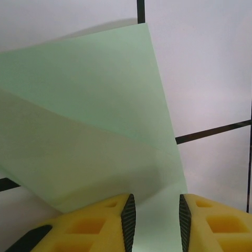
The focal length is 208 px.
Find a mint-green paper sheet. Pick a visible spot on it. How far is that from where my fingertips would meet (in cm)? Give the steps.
Where the fingertips would meet: at (156, 202), depth ≈ 9.4 cm
Mint-green paper sheet: at (81, 115), depth ≈ 7.7 cm
Forward = object depth - fingertip depth = 7.7 - 9.4 = -1.7 cm
Right of the fingertips ≈ -2.8 cm
Down from the fingertips ≈ -3.8 cm
Distance = sqrt(forward^2 + right^2 + down^2) = sqrt((-1.7)^2 + (-2.8)^2 + (-3.8)^2) = 5.0 cm
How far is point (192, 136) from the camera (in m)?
0.117
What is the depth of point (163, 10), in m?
0.095
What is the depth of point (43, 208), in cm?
7.3
